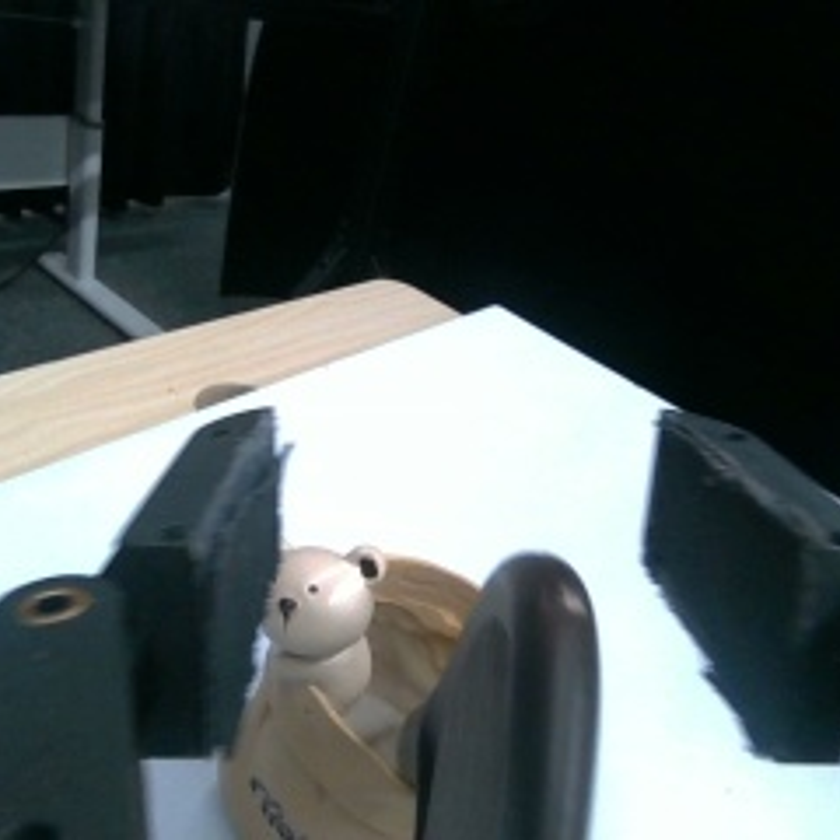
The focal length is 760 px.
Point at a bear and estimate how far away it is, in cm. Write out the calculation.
Pixel: (320, 603)
Endpoints: (311, 682), (331, 551)
Span in pixels = sqrt((331 - 311)^2 + (682 - 551)^2) = 133 px
True span: about 3.1 cm
Distance from the camera = focal length * true span / span in pixels = 760 * 3.1 / 133 = 17.7 cm
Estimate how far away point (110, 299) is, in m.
1.681
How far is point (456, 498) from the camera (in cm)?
37.8
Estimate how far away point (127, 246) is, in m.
1.984
